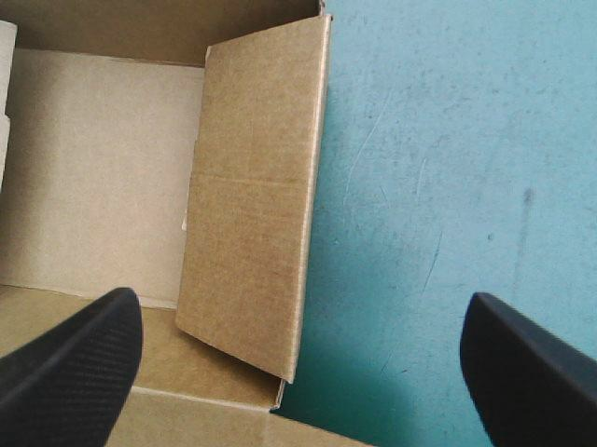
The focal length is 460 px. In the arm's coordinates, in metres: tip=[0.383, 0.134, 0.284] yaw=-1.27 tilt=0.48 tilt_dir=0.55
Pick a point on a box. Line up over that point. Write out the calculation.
Box: at (164, 202)
Where the gripper would land: (333, 277)
Error right in the image: about -0.122 m
Error up in the image: about 0.050 m
Image right, in the arm's axes = (cos(yaw), sin(yaw)) = (cos(-1.27), sin(-1.27)) = (0.296, -0.955)
Image up, in the arm's axes = (-sin(yaw), cos(yaw)) = (0.955, 0.296)
Move = error right * image right + error up * image up = -0.122 * (0.296, -0.955) + 0.050 * (0.955, 0.296) = (0.012, 0.131) m
Target = tip + move = (0.383, 0.134) + (0.012, 0.131) = (0.395, 0.265) m
Length of the move = sqrt(0.012^2 + 0.131^2) = 0.132 m
Lined up already (within 0.02 m)? 0.132 >= 0.02, so no
